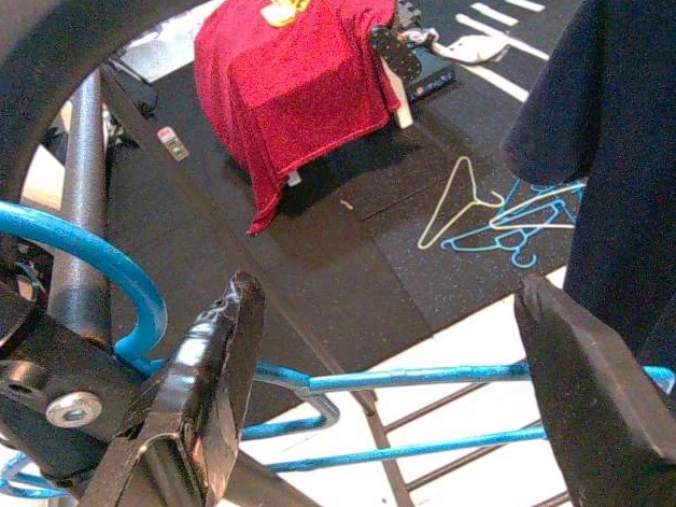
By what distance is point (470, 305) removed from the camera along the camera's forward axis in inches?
38.36

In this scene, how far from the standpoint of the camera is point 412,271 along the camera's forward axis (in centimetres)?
107.5

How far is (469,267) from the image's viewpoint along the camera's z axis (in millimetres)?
1030

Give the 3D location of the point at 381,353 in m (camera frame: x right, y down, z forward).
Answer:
(0.098, 0.225, 0.979)

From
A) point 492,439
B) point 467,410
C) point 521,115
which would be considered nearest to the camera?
point 492,439

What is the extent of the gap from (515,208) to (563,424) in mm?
1086

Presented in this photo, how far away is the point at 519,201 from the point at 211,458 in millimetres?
1136

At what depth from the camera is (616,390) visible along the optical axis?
66 mm

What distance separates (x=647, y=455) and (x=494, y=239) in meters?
1.05

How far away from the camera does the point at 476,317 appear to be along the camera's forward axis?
96.2 centimetres

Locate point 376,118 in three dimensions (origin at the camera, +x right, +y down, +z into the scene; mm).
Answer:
(103, -361, 1174)

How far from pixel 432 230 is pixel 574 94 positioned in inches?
31.31

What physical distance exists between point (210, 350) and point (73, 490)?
8.6 centimetres

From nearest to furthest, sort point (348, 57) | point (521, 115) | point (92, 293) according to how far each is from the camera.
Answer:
point (92, 293) < point (521, 115) < point (348, 57)

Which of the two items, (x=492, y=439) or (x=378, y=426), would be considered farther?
(x=378, y=426)

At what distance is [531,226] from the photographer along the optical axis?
3.400 feet

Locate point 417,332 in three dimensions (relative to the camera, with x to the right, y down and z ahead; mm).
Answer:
(178, 177, 980)

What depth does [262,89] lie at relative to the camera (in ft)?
3.67

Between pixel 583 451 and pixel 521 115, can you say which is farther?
pixel 521 115

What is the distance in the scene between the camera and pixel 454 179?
3.959 feet

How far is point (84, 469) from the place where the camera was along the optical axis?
0.12 m

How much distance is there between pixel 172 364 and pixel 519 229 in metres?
1.08

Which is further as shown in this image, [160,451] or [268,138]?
[268,138]
